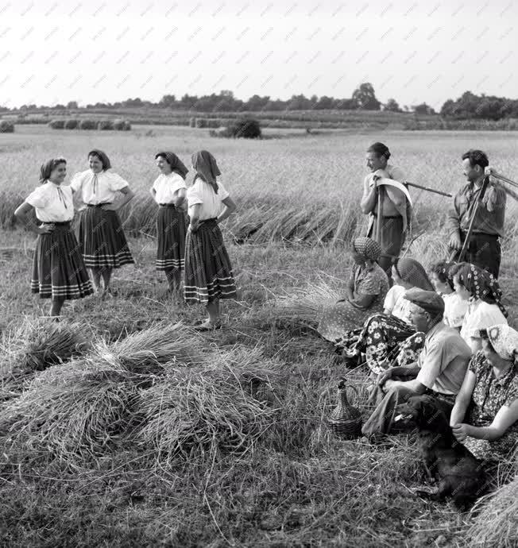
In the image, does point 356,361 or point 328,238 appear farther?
point 328,238

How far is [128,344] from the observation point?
433 centimetres

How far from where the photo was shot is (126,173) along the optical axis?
11898mm

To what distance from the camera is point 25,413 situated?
157 inches

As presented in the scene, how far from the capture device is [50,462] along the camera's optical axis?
3.61 m

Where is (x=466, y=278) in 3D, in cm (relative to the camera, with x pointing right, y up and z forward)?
(120, -3, 392)

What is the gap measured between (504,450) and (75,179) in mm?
4738

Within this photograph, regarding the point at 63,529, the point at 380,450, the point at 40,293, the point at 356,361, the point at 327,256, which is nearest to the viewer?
the point at 63,529

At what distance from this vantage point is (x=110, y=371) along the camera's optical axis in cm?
415

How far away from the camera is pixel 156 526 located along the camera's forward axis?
3.00 meters

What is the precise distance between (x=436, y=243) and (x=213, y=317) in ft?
10.4

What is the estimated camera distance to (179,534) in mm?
2965

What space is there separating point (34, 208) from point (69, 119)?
2327cm

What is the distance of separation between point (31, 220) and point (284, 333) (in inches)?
89.9

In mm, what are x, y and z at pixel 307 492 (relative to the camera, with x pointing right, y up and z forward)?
(233, -1040, 3232)

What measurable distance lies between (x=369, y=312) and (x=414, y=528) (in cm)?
236

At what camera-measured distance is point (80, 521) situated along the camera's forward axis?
307 centimetres

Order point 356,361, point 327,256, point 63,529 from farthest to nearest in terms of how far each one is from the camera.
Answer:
point 327,256, point 356,361, point 63,529

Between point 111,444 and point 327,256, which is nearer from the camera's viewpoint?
point 111,444

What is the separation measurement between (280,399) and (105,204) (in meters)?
3.32

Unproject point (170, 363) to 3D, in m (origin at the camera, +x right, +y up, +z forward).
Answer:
(-0.55, -0.55, 4.18)

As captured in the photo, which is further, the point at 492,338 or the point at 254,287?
the point at 254,287

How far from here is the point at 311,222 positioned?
9047 mm
